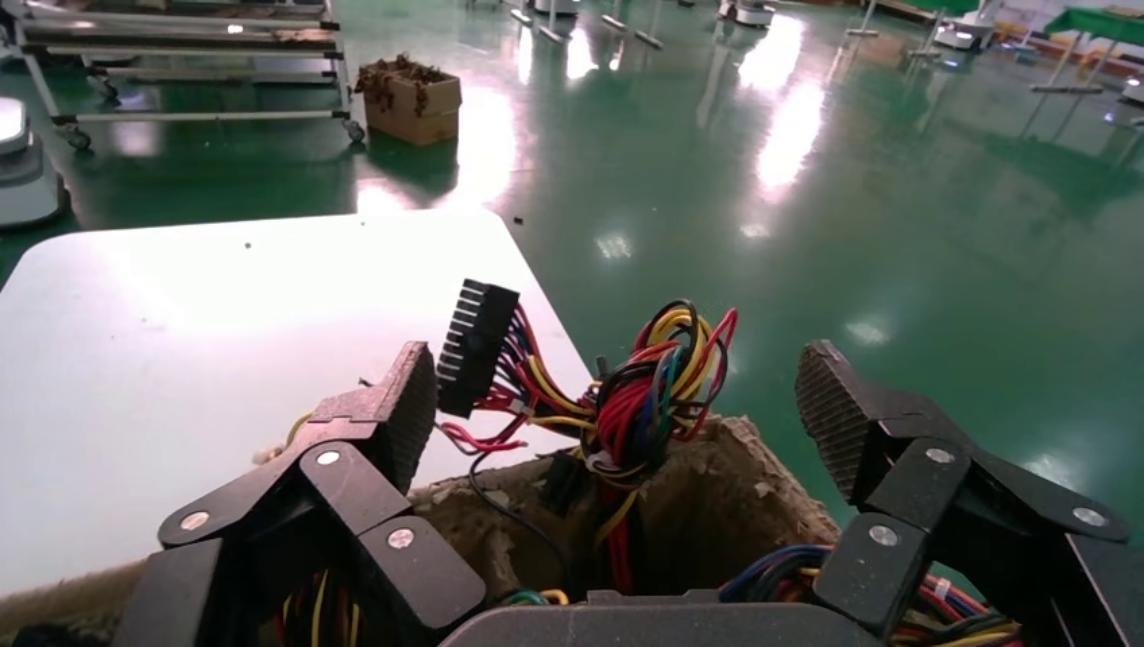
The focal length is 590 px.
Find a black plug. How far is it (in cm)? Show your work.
Location: (476, 344)
Edge pixels: (445, 341), (499, 358)
Apparent size = √((499 - 445)² + (358 - 341)²) = 57 px
True size ≈ 2.1 cm
Distance = focal length · true size / apparent size = 590 · 2.1 / 57 = 21.7 cm
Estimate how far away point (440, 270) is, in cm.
75.1
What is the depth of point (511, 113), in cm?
322.0
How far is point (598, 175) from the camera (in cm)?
274.3
